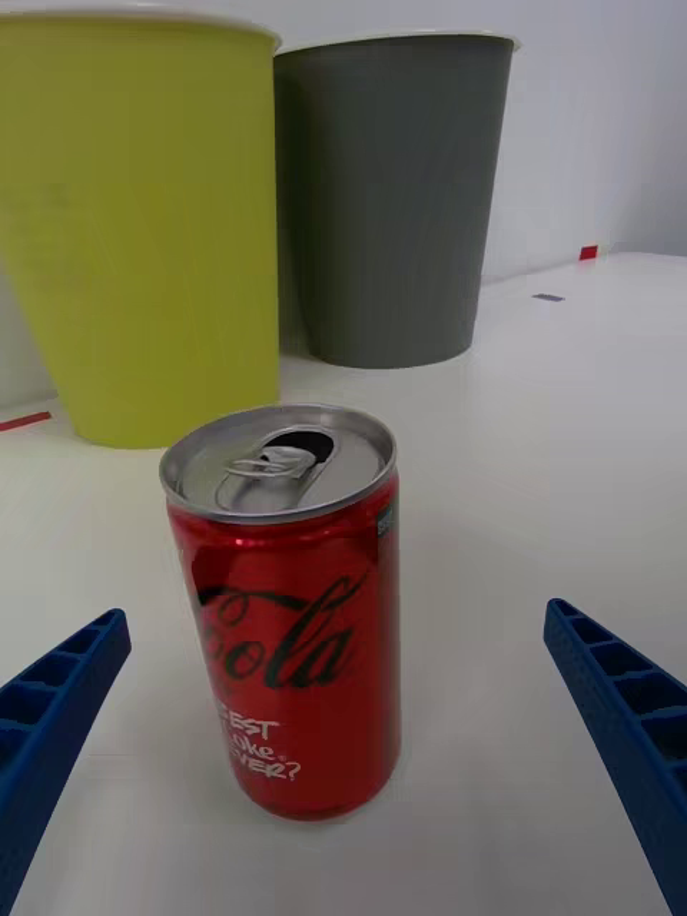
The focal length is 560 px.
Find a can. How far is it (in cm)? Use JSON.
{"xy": [289, 548], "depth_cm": 10.8}
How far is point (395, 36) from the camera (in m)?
0.35
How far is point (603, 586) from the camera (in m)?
0.23
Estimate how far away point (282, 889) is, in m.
0.14
